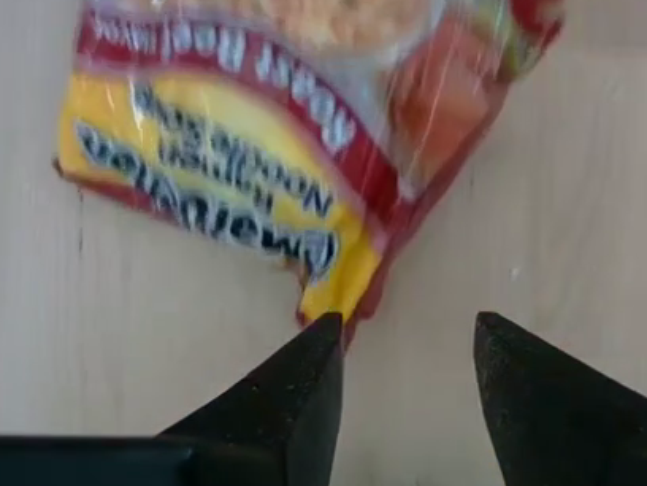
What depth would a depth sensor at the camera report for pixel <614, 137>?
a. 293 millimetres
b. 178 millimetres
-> b.
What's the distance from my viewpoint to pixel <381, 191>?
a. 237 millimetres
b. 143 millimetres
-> b.
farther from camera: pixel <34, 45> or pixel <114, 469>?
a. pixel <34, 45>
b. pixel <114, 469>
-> a.
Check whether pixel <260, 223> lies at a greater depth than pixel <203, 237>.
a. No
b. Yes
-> a.
